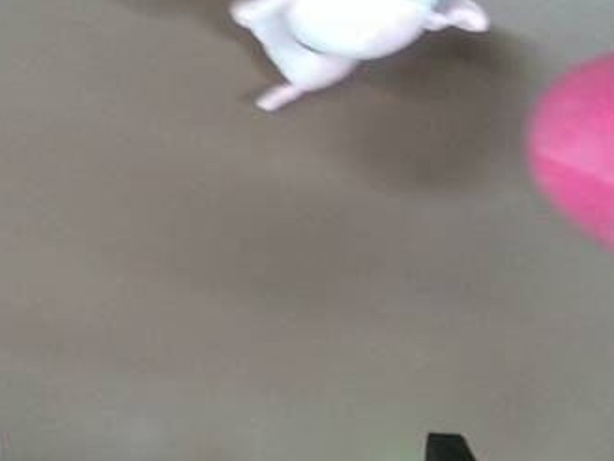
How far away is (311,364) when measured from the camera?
73.1 centimetres

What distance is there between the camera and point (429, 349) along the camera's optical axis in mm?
759

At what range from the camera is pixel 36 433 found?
2.252ft

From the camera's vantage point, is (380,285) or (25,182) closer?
(25,182)

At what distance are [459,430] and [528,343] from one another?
0.398 ft

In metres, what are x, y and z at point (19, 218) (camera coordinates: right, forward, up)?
(-0.245, 0.602, 0.010)

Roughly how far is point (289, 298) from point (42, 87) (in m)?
0.296

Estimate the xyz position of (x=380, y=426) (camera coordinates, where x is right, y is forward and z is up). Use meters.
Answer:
(0.077, 0.782, -0.206)

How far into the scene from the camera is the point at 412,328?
2.439ft

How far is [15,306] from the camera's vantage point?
63.2cm

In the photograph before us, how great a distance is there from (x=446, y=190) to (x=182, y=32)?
28.5 cm

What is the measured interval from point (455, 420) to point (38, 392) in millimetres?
436

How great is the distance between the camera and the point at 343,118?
0.639 meters

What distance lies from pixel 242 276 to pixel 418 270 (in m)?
0.173

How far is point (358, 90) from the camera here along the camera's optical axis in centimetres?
63.2

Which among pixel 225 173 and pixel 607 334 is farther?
pixel 607 334

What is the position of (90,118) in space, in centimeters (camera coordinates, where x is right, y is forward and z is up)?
(-17.9, 58.6, 9.2)

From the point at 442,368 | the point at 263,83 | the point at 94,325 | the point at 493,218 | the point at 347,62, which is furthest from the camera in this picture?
the point at 442,368

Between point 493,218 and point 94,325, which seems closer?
point 94,325

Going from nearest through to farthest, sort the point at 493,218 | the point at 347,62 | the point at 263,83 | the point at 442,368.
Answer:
the point at 347,62 < the point at 263,83 < the point at 493,218 < the point at 442,368

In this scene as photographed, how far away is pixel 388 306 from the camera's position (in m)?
0.727

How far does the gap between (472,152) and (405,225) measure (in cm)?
9.2

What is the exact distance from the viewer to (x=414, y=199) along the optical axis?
2.256ft
